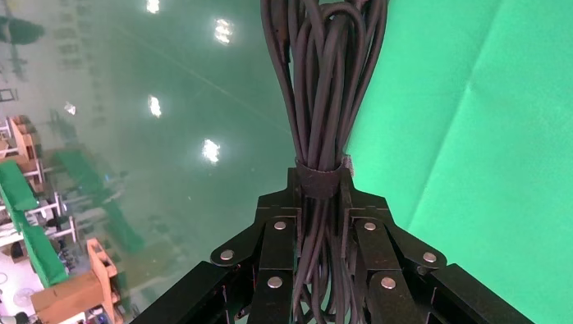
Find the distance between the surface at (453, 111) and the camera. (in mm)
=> 374 millimetres
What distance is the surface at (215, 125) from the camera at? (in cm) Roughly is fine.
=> 69 centimetres
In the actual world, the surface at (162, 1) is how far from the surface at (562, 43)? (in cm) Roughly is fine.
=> 65 centimetres
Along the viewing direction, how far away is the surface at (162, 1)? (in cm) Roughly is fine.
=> 70 centimetres
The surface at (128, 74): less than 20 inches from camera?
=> Nope
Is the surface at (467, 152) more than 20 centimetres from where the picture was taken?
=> Yep
